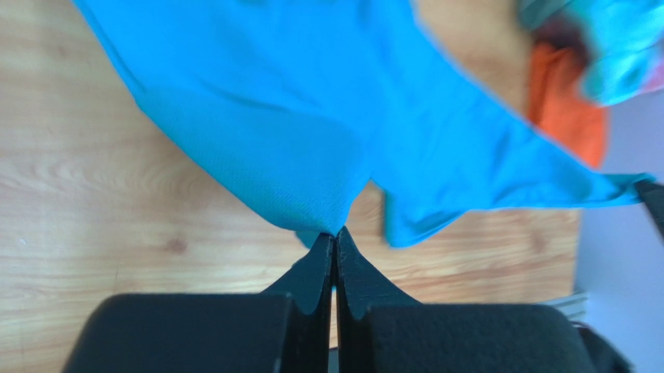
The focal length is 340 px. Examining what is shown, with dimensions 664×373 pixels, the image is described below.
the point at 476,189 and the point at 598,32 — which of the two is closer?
the point at 476,189

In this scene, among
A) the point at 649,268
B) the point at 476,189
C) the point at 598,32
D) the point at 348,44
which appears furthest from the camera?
the point at 649,268

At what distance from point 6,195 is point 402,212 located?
13.48 inches

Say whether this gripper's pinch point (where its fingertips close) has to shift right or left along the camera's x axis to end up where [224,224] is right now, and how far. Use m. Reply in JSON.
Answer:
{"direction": "left", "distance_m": 0.097}

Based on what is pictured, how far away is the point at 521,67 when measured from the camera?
52.9 centimetres

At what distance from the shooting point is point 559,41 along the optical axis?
1.663 feet

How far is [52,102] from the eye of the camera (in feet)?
0.741

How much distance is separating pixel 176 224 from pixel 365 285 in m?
0.235

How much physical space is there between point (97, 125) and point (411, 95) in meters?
0.287

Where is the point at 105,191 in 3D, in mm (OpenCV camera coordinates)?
(-170, 1, 245)

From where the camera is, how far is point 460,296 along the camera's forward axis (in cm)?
48.7

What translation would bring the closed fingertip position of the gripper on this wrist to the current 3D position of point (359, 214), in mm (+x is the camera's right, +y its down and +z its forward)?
(26, 8, 224)

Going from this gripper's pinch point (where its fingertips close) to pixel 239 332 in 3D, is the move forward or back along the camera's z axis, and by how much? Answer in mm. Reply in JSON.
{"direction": "back", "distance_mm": 119}

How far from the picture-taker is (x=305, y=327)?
0.043 meters

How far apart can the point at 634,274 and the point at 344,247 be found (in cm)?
82.5

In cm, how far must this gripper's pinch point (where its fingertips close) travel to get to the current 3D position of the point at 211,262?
18.3

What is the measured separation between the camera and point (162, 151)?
10.39 inches

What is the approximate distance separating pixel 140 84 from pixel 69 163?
7.4cm

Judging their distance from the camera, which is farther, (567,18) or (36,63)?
(567,18)

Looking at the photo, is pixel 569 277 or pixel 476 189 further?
pixel 569 277

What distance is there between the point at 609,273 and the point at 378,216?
2.048 ft

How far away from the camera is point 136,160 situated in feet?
0.835

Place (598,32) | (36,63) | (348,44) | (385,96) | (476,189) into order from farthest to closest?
(598,32) > (476,189) > (385,96) > (348,44) > (36,63)

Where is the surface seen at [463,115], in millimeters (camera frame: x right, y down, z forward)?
(150, -88, 396)

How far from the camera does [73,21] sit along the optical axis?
22.8cm

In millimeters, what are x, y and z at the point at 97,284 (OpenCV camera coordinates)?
(-177, 70, 246)

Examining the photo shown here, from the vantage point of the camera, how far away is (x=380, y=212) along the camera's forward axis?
0.392m
